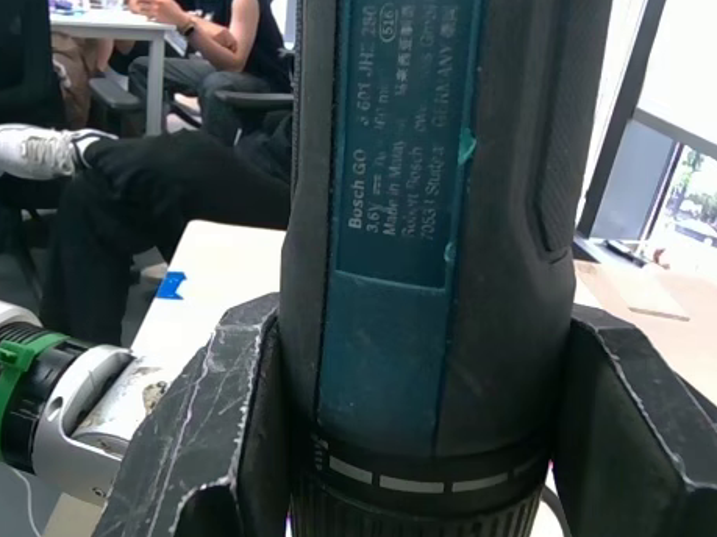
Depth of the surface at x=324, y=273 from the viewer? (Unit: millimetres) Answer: 69 mm from the camera.
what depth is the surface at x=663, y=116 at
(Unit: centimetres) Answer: About 126.1 cm from the camera.
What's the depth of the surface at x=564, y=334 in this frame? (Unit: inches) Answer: Close to 3.0 in.
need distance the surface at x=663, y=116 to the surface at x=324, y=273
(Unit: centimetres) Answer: I get 139.4 cm.
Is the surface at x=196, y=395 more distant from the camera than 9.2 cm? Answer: nope
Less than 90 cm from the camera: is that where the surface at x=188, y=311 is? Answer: yep
